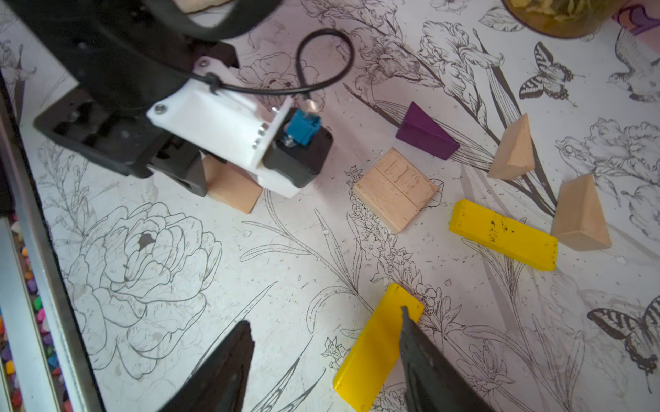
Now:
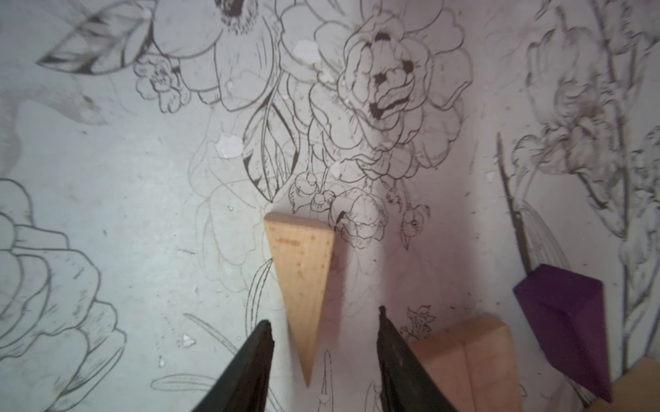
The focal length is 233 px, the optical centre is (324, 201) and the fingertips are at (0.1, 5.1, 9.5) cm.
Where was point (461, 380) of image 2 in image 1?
[384, 181]
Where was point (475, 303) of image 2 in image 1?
[379, 153]
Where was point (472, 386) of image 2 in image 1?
[391, 181]
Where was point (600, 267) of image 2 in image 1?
[439, 104]
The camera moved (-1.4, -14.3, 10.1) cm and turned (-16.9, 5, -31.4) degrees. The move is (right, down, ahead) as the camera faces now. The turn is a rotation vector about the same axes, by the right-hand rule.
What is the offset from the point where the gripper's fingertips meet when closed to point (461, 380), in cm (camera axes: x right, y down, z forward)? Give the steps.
In image 1: (384, 181)
Lens distortion: small
With the camera's turn undone = (384, 181) rotated by (16.9, -5, 31.4) degrees = (386, 144)
Disparity in y = 144 - 380 = -236 px
Pixels from centre = 144 - 201 = -57 px
Depth = (focal length × move down - pixels from centre × move ahead) / disparity = (233 × (-14.3) - (-57) × 10.1) / (-236) = (-3331.9 - (-575.7)) / (-236) = -2756.2 / (-236) = 11.7 cm
Right of the camera ≈ 6.9 cm
Down from the camera ≈ 8.4 cm
From the fingertips = (right, down, depth) - fingertips = (6.9, 8.4, 11.7) - (0.1, 5.1, 9.5) = (6.8, 3.3, 2.2) cm
Between the fingers? no
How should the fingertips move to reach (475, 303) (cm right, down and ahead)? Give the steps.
In image 1: (379, 153)
Lens distortion: small
With the camera's turn undone = (379, 153) rotated by (16.9, -5, 31.4) degrees = (400, 115)
Disparity in y = 115 - 303 = -188 px
Pixels from centre = 115 - 201 = -86 px
Depth = (focal length × move down - pixels from centre × move ahead) / disparity = (233 × (-14.3) - (-86) × 10.1) / (-188) = (-3331.9 - (-868.6)) / (-188) = -2463.3 / (-188) = 13.1 cm
Right of the camera ≈ 8.5 cm
Down from the camera ≈ 5.4 cm
From the fingertips = (right, down, depth) - fingertips = (8.5, 5.4, 13.1) - (0.1, 5.1, 9.5) = (8.4, 0.3, 3.6) cm
Between the fingers? no
